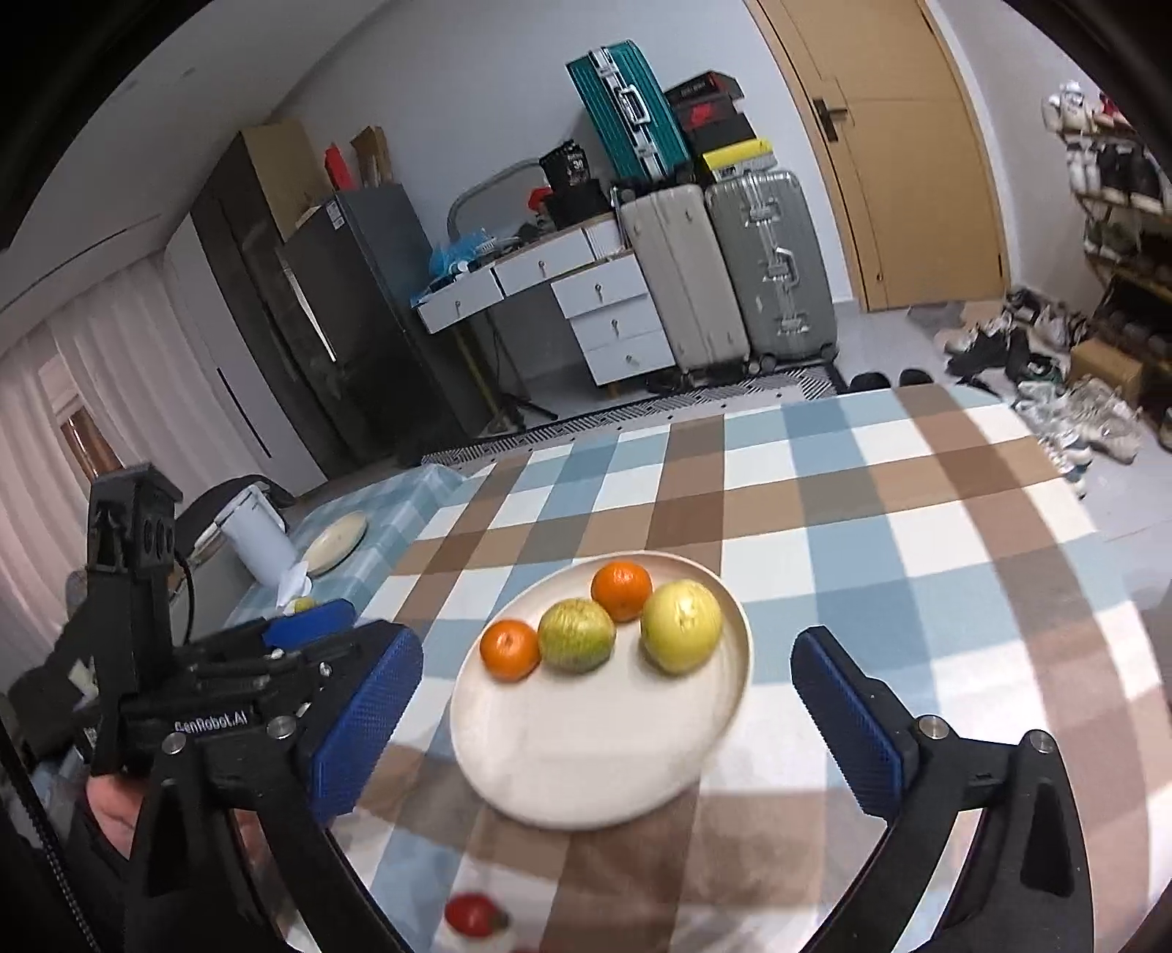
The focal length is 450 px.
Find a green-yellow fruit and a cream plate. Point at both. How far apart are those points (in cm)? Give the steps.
Green-yellow fruit: at (681, 623), depth ~ 23.6 cm
Cream plate: at (571, 752), depth ~ 23.8 cm
Offset across the image ~ 10.2 cm
Depth offset = 23.8 - 23.6 = 0.2 cm
Distance = sqrt(offset across the image**2 + depth offset**2) = sqrt(10.2**2 + 0.2**2) = 10.2 cm
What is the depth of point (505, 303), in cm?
211.6
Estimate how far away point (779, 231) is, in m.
1.247
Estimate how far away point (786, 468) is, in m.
0.379
